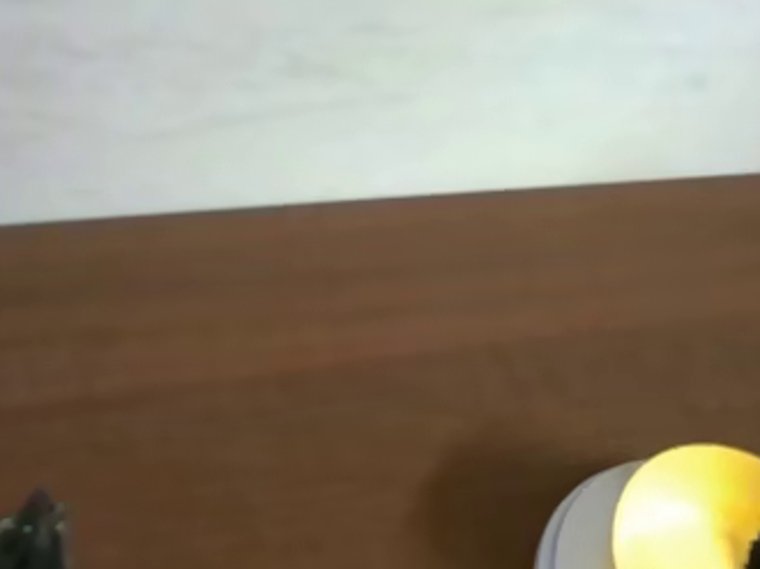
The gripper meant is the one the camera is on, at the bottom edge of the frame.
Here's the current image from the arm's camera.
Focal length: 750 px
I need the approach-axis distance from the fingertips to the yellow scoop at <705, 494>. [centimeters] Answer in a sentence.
The along-axis distance from the fingertips to the yellow scoop at <705, 494> works out to 23 cm.
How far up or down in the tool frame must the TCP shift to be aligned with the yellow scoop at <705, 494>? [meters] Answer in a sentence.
In the gripper's frame, the vertical correction needed to align with the yellow scoop at <705, 494> is 0.19 m down.
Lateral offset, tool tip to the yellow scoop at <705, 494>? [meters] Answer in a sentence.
The arm's lateral step to align the jaws with the yellow scoop at <705, 494> is 0.15 m right.
